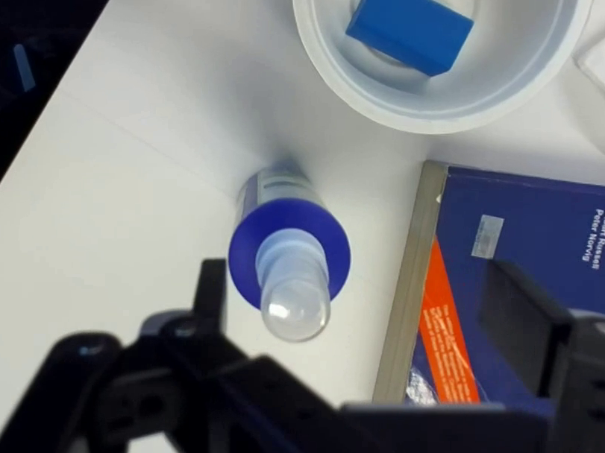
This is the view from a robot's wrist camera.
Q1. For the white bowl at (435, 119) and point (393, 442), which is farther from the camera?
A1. The white bowl at (435, 119).

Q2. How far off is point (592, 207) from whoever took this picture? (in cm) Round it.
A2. About 34 centimetres.

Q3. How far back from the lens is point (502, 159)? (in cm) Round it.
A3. About 38 centimetres.

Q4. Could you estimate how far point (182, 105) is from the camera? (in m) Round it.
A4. About 0.35 metres.

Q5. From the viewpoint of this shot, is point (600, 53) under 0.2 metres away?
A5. No.

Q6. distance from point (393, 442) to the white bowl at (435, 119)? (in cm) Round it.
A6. About 24 centimetres.

